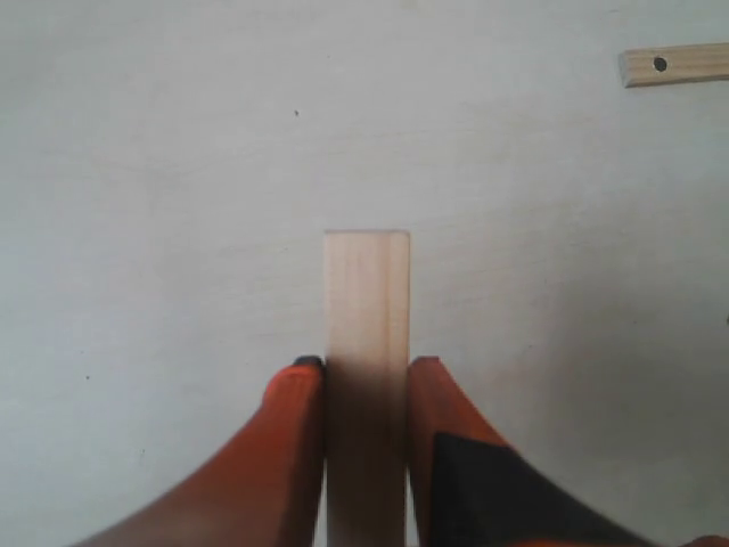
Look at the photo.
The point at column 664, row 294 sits 29 centimeters from the camera.
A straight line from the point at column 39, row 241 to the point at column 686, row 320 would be 31 centimeters long.
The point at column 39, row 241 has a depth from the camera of 25 centimeters.
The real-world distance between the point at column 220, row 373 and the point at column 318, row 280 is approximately 6 centimeters.
